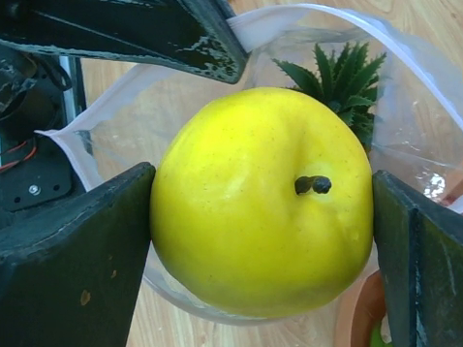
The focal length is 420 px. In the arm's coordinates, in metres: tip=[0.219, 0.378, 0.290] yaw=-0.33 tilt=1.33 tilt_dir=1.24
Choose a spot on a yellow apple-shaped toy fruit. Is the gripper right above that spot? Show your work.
Yellow apple-shaped toy fruit: at (261, 197)
Spot straight below the gripper: (263, 175)
Offset right in the image ≈ 0.001 m
Offset up in the image ≈ -0.018 m
Image right, in the arm's axes = (cos(yaw), sin(yaw)) = (cos(-0.33), sin(-0.33)) = (0.946, -0.324)
Image up, in the arm's axes = (-sin(yaw), cos(yaw)) = (0.324, 0.946)
Move = offset right × image right + offset up × image up = 0.001 × (0.946, -0.324) + (-0.018) × (0.324, 0.946) = (-0.005, -0.017) m
Goal = tip + move = (0.219, 0.378) + (-0.005, -0.017) = (0.214, 0.361) m
Distance to move = √((-0.005)² + (-0.017)²) = 0.018 m
Lined up (within 0.02 m)? 0.018 < 0.02, so yes
